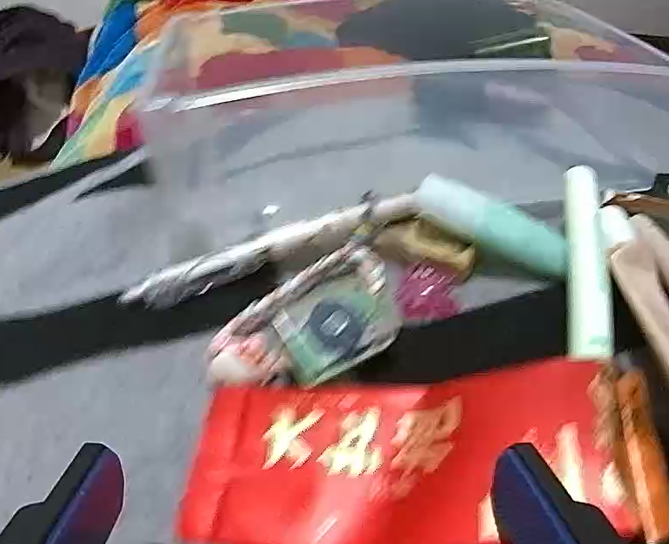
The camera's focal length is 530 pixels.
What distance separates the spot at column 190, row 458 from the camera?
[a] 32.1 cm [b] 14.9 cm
[b] 14.9 cm
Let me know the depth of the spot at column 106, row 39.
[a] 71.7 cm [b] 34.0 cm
[a] 71.7 cm
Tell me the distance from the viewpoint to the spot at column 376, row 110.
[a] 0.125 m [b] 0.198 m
[b] 0.198 m
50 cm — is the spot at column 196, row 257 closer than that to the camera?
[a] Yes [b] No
[a] Yes
